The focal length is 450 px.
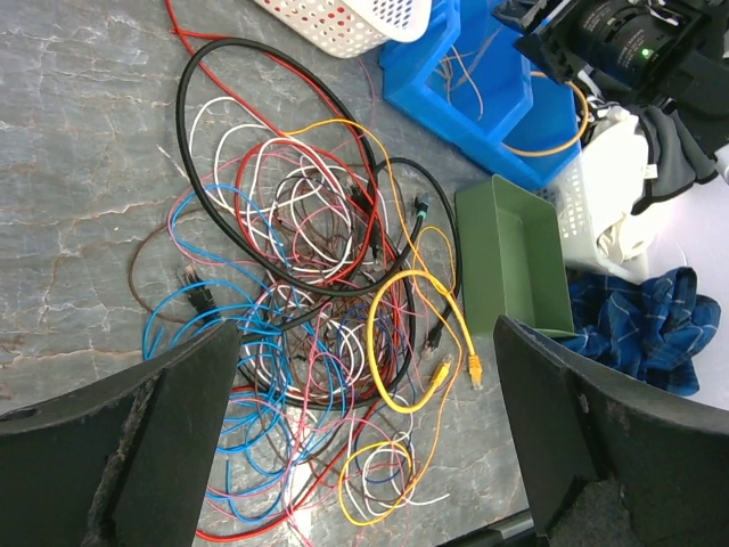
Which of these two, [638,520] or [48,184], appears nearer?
[638,520]

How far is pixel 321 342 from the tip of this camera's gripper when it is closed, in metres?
0.243

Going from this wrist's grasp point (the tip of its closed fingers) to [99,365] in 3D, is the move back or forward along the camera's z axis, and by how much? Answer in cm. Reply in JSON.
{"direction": "forward", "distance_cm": 12.4}

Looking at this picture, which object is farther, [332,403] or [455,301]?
[455,301]

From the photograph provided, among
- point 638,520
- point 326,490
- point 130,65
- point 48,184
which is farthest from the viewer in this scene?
point 326,490

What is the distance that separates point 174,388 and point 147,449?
0.61 inches

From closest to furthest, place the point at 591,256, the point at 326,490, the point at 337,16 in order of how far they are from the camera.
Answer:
the point at 326,490 → the point at 337,16 → the point at 591,256

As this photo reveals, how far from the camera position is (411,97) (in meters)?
0.492

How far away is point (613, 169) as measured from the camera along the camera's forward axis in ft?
2.244

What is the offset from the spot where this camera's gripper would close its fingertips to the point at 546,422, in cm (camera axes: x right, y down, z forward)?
(4.4, 1.7, -4.3)

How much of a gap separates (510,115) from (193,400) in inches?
21.11

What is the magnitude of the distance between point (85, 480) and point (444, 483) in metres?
0.459

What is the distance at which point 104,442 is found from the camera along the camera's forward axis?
2.93 inches

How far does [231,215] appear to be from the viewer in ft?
1.157

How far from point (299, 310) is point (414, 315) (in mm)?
137

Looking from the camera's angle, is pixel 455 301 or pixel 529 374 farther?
pixel 455 301

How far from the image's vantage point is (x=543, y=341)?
0.392 feet

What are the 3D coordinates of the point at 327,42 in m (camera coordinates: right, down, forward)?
(-0.043, -0.232, 0.443)

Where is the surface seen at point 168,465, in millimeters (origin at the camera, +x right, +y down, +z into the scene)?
(-45, 42, 98)

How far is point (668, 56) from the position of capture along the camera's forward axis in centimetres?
36.5

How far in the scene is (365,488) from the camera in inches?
15.17

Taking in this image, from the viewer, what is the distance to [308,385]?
1.201ft

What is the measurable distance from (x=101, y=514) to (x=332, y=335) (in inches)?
12.60

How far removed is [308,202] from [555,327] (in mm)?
426

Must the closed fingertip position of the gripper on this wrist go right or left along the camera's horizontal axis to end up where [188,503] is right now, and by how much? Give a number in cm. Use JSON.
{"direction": "left", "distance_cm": 4.3}

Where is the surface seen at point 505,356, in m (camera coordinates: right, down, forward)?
(0.041, 0.025, 0.138)

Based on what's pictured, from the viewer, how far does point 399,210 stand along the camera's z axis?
0.504m
